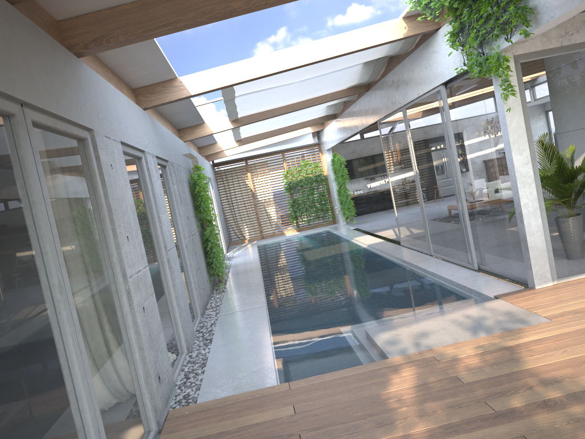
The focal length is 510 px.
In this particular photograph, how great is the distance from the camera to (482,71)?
5.69 meters

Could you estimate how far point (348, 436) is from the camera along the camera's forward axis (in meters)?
3.42

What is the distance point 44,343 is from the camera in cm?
258

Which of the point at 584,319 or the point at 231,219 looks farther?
the point at 231,219

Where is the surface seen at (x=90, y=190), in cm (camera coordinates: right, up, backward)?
(-153, 22, -385)

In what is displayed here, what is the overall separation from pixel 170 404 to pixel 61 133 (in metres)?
2.59

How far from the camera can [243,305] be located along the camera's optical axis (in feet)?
27.1

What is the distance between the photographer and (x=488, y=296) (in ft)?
19.9

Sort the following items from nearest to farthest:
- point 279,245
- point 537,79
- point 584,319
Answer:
point 584,319, point 537,79, point 279,245

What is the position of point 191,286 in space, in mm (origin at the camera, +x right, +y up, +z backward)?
(-1548, -1026, -7845)

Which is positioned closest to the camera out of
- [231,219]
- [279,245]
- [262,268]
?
[262,268]

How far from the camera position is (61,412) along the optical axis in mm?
2609

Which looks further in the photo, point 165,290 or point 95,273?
point 165,290

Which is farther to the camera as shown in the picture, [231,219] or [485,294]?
[231,219]

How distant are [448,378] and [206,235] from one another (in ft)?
20.8

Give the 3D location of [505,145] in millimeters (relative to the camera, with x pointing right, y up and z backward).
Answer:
(2450, 854, -5870)

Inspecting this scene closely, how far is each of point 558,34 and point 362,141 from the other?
15.3 m

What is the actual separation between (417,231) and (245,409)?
636 cm

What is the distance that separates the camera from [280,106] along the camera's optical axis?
1087 centimetres

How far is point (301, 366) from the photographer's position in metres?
5.18

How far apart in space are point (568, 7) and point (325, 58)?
3.13 m

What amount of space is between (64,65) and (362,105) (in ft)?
29.4

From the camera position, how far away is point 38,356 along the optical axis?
8.16 ft
